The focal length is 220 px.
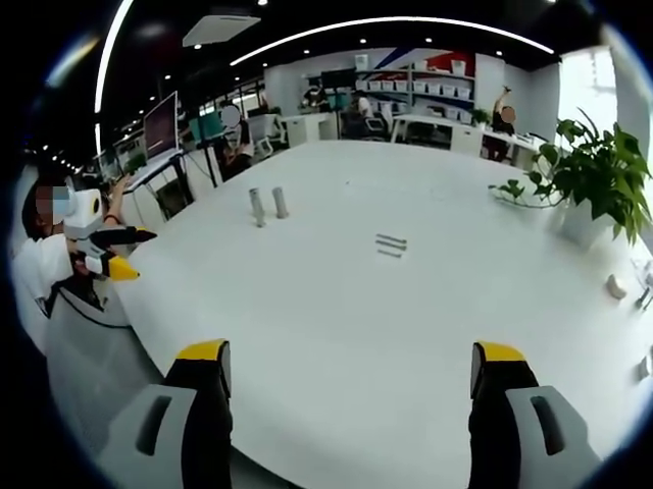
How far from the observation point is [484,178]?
1.968 ft

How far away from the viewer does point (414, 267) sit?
308 mm

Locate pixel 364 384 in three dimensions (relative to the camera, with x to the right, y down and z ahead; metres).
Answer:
(0.025, 0.135, 0.185)

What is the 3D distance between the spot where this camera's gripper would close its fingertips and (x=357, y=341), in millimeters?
109

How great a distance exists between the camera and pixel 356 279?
300 millimetres

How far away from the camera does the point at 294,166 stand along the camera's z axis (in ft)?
2.43

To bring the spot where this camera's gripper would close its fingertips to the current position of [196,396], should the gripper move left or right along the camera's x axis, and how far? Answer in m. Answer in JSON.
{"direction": "left", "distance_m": 0.056}

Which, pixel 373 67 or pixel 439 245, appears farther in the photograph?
pixel 373 67

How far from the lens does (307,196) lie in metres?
0.52

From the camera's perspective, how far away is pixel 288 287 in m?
0.29

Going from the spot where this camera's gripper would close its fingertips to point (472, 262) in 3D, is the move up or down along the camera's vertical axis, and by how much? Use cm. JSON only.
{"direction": "up", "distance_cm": 4.1}

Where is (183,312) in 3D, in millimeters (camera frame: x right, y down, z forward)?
(-243, 97, 260)

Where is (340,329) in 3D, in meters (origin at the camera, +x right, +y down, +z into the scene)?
(0.000, 0.093, 0.239)

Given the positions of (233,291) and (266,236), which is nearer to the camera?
(233,291)

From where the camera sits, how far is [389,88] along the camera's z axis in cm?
391.6

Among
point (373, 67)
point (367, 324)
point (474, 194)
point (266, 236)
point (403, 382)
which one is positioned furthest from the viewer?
point (373, 67)

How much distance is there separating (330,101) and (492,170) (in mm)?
3653

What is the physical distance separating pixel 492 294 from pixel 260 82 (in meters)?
6.70

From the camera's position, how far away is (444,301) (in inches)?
10.05

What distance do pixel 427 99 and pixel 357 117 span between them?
5.763 feet

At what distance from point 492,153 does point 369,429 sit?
3.95 m

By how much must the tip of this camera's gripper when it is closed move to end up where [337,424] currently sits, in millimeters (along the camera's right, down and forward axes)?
(-7, 102, 28)

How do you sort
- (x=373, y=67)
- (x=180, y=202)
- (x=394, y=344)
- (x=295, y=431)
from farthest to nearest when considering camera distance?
(x=373, y=67) → (x=180, y=202) → (x=394, y=344) → (x=295, y=431)

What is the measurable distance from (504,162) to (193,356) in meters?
4.17

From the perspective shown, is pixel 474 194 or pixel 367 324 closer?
pixel 367 324

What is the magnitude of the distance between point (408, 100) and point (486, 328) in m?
5.26

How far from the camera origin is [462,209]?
1.434ft
